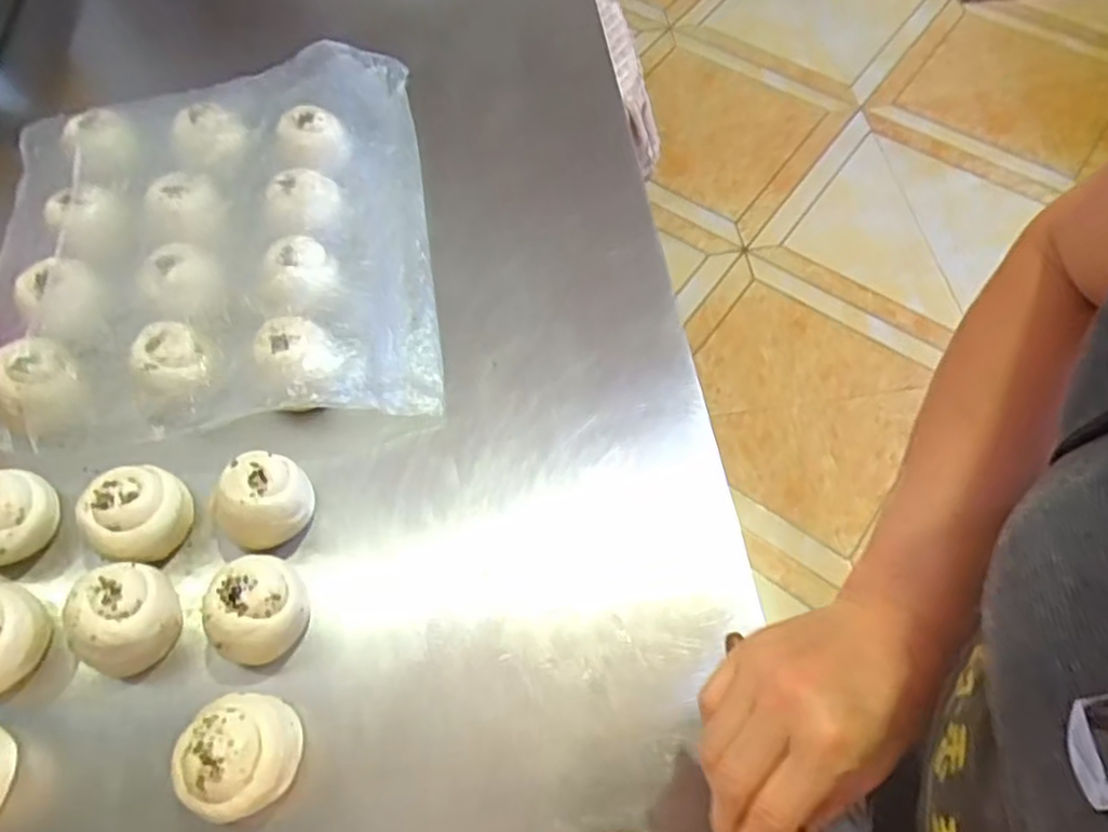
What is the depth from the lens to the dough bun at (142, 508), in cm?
51.4
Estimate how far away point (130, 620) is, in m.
0.458
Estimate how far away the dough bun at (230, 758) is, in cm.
43.6
